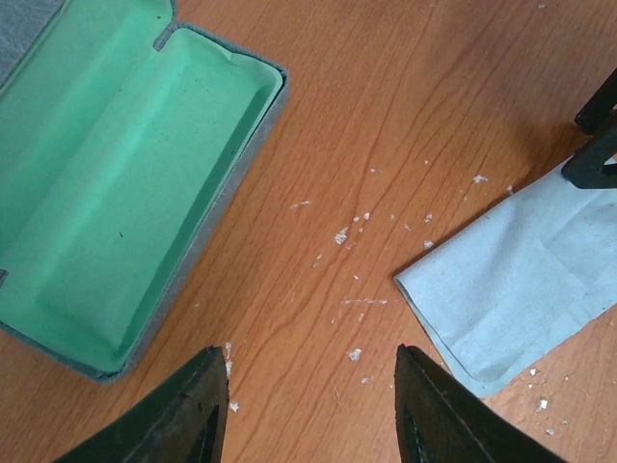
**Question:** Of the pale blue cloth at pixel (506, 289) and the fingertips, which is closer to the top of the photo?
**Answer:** the pale blue cloth at pixel (506, 289)

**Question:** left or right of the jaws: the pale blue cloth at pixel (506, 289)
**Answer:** right

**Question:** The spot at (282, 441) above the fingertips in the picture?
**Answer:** no

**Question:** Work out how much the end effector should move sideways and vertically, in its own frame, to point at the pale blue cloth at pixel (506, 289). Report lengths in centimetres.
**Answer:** 9.7 centimetres to the right; 3.2 centimetres down

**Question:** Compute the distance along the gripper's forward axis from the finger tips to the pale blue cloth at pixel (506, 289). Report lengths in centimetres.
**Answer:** approximately 8.6 centimetres

